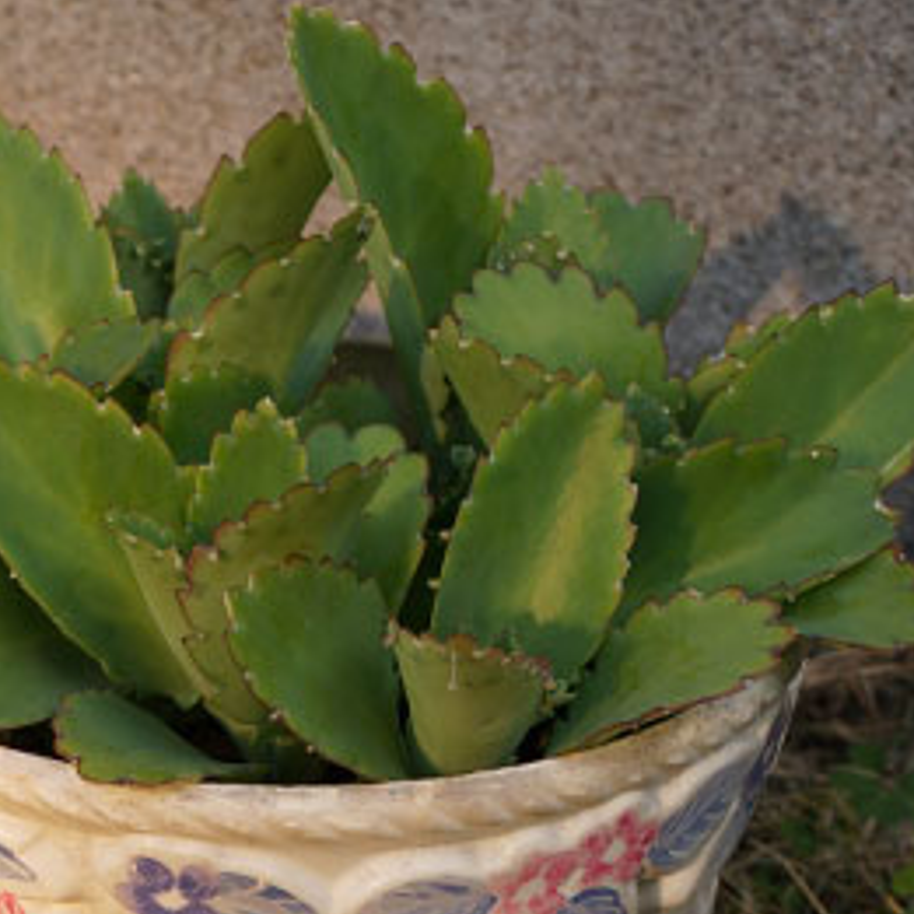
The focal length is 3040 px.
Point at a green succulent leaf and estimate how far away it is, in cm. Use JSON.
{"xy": [400, 173], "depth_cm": 69.7}
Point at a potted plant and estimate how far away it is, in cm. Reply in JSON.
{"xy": [292, 684], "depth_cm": 60.5}
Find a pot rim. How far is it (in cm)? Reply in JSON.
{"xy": [281, 800], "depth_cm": 60.3}
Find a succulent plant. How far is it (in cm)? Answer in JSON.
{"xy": [302, 474], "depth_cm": 62.5}
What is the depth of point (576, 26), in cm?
86.8
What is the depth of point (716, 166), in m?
0.89
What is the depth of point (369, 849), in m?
0.61
